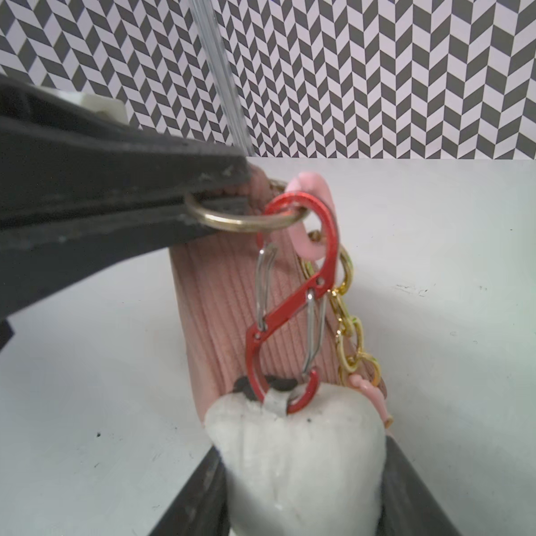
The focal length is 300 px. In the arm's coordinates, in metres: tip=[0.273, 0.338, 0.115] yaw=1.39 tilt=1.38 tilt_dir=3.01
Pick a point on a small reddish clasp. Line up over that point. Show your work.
Small reddish clasp: at (322, 282)
Going straight down, the gripper lands at: (279, 449)
Offset right in the image ≈ 0.023 m
Offset up in the image ≈ 0.023 m
Image right, in the arm's axes = (cos(yaw), sin(yaw)) = (cos(1.39), sin(1.39)) = (0.180, 0.984)
Image up, in the arm's axes = (-sin(yaw), cos(yaw)) = (-0.984, 0.180)
Move = offset right * image right + offset up * image up = 0.023 * (0.180, 0.984) + 0.023 * (-0.984, 0.180) = (-0.018, 0.027) m
Goal = tip + move = (0.273, 0.338) + (-0.018, 0.027) = (0.255, 0.365) m
Length of the move = sqrt((-0.018)^2 + 0.027^2) = 0.032 m
Lined up before the move (within 0.02 m)? 0.032 >= 0.02, so no
